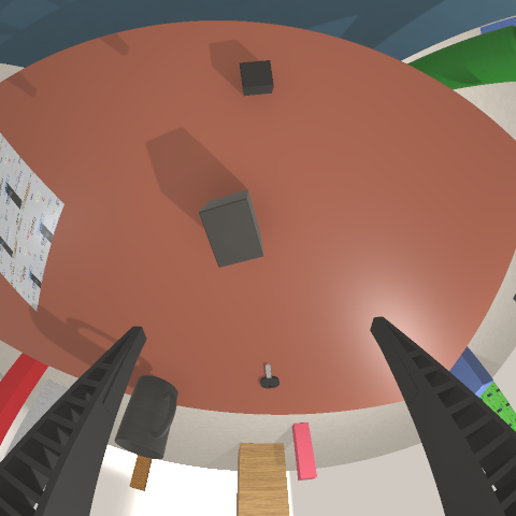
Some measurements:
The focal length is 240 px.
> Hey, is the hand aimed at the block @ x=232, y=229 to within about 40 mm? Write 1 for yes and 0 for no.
1
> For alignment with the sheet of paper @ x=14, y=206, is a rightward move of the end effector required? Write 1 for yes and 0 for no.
0
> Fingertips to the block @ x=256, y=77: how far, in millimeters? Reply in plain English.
Measured from the fingertips, the block @ x=256, y=77 is 163 mm away.
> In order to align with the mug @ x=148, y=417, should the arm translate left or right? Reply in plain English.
To grasp the mug @ x=148, y=417, the jaws have to slide left.
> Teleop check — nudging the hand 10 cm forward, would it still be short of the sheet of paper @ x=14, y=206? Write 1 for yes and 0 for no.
1
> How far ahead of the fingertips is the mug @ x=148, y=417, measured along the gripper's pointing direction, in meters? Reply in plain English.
Counting only the direction the gripper points, the mug @ x=148, y=417 is ahead of the jaw tips by 0.058 m.
